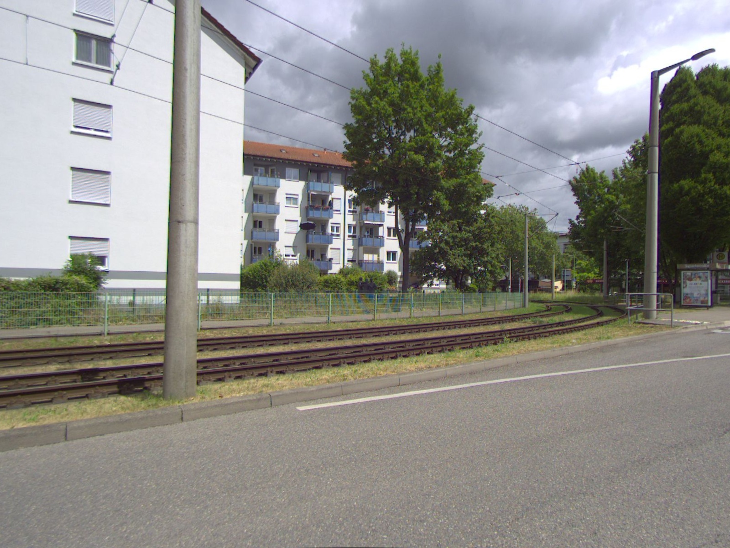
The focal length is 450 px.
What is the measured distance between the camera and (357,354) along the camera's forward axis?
28.7ft

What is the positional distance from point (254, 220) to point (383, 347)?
41.3 m

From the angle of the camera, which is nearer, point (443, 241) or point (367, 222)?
point (443, 241)

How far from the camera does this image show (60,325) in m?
12.3

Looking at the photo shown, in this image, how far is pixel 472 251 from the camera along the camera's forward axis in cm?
3347

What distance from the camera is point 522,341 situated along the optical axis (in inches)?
414

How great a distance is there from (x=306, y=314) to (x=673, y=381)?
11.6 metres

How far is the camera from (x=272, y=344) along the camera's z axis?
35.3 feet

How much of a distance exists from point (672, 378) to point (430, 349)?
4390 mm

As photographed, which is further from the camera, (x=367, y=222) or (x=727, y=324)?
(x=367, y=222)

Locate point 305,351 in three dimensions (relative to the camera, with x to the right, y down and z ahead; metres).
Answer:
(-1.29, 1.62, 9.79)

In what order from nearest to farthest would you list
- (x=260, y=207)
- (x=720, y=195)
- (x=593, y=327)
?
(x=593, y=327), (x=720, y=195), (x=260, y=207)

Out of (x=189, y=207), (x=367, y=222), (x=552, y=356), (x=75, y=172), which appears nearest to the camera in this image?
(x=189, y=207)

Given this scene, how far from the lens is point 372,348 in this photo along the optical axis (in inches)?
359

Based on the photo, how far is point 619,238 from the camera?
48060 millimetres

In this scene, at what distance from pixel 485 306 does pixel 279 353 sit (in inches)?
797

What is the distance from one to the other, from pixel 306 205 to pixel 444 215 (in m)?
18.7

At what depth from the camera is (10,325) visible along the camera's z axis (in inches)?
480

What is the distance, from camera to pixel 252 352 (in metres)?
9.11

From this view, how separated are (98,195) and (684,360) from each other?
67.2 feet

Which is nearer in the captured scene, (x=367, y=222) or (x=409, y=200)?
(x=409, y=200)

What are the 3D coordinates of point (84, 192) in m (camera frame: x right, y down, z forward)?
(-11.62, -3.24, 18.39)

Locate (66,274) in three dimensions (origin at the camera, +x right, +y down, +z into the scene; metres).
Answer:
(-9.07, 0.01, 13.50)
